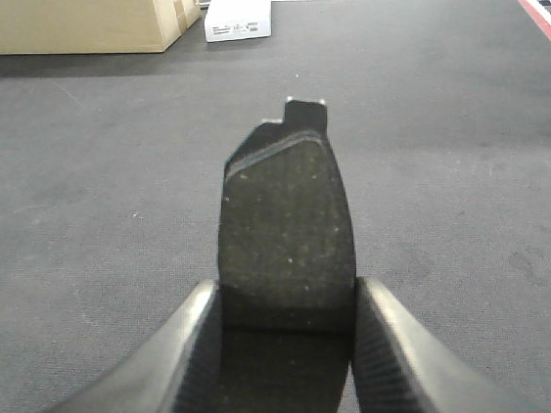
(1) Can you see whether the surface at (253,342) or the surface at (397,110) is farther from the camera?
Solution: The surface at (397,110).
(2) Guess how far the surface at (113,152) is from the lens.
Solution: Estimated at 71cm.
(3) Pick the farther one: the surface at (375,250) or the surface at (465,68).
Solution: The surface at (465,68), it's more distant.
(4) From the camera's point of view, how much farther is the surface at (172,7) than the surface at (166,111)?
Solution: Roughly 24cm.
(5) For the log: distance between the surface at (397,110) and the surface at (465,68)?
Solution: approx 19cm
